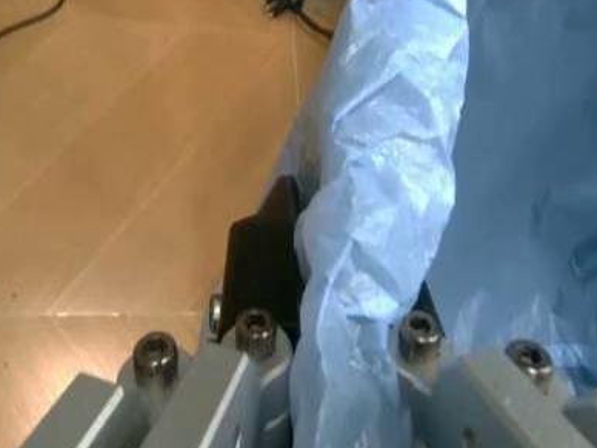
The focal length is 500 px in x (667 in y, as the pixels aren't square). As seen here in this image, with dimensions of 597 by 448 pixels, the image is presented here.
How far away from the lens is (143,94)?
842 mm

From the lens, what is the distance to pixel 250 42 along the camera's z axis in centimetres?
92.6

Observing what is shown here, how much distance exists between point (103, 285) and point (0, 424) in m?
0.19

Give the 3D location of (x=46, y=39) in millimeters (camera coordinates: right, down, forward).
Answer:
(-427, -236, 822)

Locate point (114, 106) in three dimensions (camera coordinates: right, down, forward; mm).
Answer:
(-308, -148, 821)

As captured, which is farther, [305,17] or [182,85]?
[305,17]

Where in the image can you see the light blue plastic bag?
[520,143]

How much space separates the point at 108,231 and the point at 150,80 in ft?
0.71

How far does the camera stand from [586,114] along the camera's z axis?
0.19 metres

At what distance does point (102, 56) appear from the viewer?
0.84m

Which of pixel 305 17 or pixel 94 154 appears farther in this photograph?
pixel 305 17

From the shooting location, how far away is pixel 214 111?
34.21 inches

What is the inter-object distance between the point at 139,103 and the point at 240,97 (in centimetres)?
17.7

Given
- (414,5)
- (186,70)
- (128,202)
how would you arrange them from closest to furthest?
1. (414,5)
2. (128,202)
3. (186,70)

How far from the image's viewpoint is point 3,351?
680 mm

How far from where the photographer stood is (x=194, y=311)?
0.77m

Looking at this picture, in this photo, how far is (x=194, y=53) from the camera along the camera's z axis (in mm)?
890

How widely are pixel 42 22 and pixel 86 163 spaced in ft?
0.71
